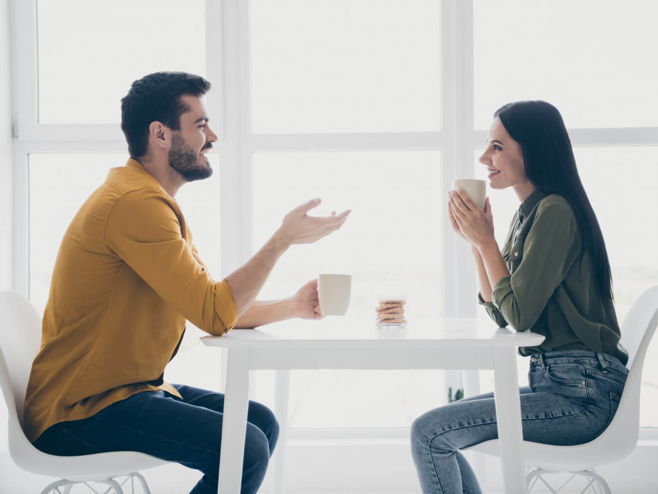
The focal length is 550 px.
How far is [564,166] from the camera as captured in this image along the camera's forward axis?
1405 mm

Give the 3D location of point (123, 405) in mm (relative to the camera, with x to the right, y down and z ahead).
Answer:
(-448, 345, 1213)

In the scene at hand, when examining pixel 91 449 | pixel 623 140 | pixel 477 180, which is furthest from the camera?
pixel 623 140

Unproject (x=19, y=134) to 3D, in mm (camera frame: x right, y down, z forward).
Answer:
(-1337, -486, 2406)

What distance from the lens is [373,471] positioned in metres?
2.23

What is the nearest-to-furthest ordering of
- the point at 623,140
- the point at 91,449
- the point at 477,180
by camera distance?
the point at 91,449 < the point at 477,180 < the point at 623,140

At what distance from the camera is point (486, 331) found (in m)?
1.26

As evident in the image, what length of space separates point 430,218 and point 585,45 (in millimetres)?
991

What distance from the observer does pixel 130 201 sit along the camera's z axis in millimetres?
1229

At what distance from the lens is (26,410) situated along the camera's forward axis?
125cm

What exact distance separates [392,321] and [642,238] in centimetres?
161

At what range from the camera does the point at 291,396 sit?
2.46 meters

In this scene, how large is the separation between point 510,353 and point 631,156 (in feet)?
5.47

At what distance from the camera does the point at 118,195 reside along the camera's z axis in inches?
48.9

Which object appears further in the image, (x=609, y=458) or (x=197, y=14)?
(x=197, y=14)

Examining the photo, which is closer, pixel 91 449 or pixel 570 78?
pixel 91 449

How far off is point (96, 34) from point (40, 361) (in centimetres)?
175

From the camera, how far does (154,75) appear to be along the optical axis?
1.48 metres

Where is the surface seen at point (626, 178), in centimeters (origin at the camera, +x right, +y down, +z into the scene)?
(127, -29, 236)

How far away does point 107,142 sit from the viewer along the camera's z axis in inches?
93.8

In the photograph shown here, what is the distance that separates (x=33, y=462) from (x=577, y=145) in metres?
2.21

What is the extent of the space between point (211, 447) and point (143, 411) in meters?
0.17
